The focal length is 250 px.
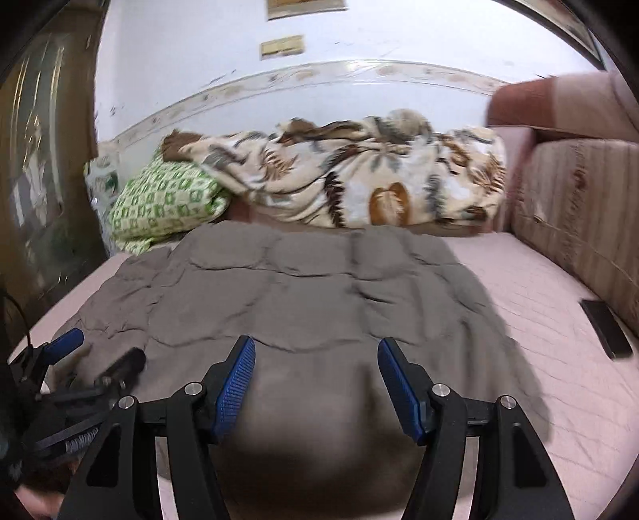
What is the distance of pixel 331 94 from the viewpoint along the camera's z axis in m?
0.721

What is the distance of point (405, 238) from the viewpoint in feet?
0.897

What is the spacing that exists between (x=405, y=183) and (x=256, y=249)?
454 millimetres

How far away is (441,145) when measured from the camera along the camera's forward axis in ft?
1.976

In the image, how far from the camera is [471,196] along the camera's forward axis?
521 millimetres

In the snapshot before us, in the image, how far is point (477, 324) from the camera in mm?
154

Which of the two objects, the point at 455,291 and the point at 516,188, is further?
the point at 516,188

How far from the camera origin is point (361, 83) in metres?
0.687

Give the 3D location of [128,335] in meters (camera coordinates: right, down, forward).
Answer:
(-0.165, 0.053, 0.165)

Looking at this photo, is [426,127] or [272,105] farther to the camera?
[272,105]

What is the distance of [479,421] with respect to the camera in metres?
0.058

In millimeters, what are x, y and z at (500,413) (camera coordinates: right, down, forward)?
(62, 46, 54)

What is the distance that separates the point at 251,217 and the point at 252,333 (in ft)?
1.803

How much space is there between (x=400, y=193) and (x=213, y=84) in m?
0.877

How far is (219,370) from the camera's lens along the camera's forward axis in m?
0.088

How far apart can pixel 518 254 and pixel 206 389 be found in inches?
25.42

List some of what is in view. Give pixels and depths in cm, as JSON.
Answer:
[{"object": "jacket", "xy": [304, 296], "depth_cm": 19.8}]
